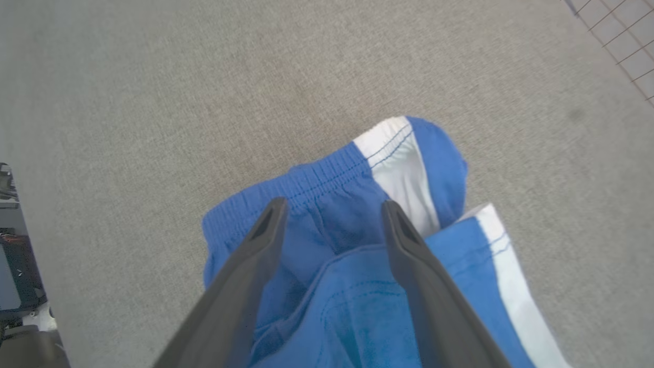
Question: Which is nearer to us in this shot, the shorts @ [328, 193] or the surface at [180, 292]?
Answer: shorts @ [328, 193]

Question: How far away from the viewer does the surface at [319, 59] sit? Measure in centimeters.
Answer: 18.1

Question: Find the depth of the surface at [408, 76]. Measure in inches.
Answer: 7.1

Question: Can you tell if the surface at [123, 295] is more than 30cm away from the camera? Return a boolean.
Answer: false

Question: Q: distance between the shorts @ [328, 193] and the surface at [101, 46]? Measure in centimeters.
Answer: 21.8

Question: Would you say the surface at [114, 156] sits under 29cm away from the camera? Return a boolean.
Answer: true

